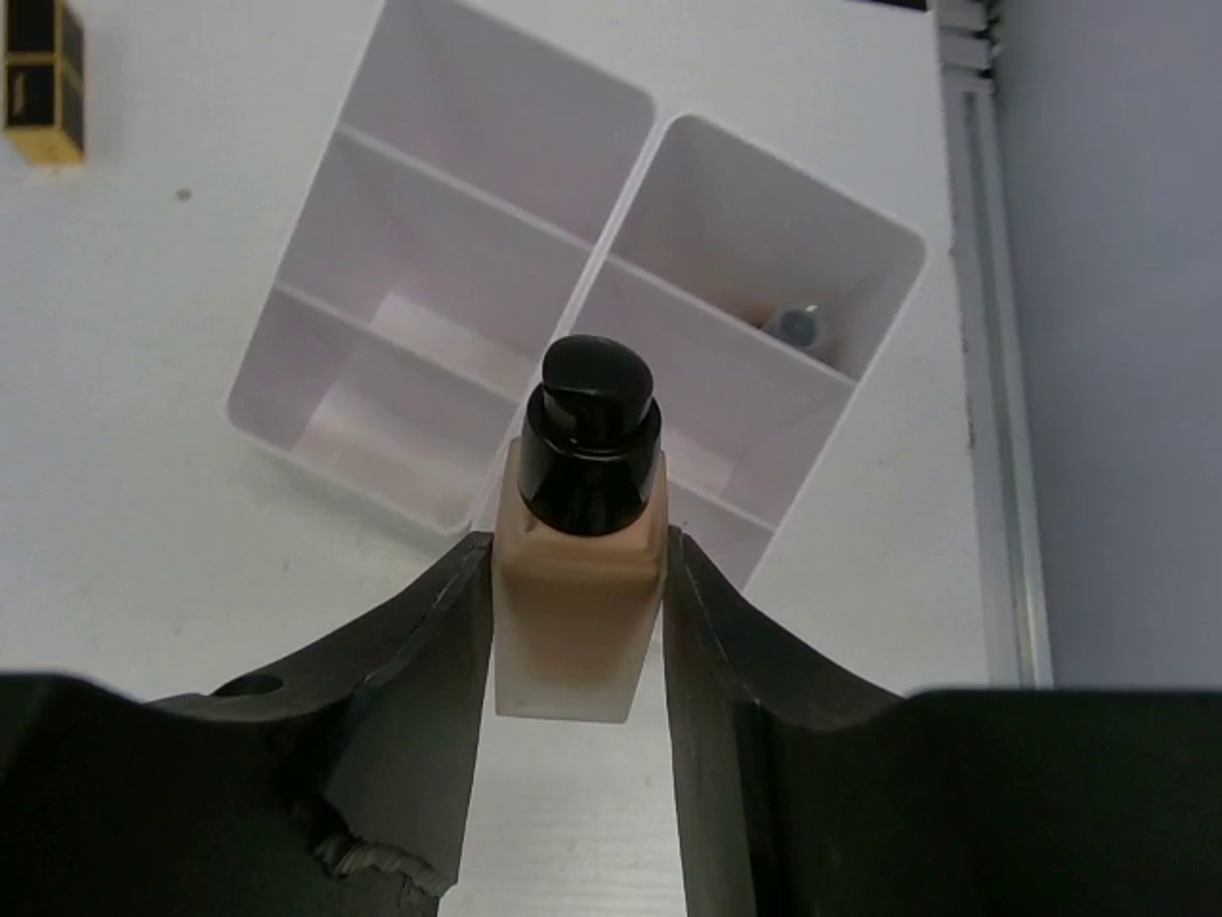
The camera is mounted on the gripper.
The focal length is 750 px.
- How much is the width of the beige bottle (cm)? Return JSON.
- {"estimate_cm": 3.0}
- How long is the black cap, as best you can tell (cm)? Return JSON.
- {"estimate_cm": 3.3}
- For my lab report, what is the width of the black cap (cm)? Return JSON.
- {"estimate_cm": 2.2}
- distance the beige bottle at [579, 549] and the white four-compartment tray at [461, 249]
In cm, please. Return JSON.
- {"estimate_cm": 18.3}
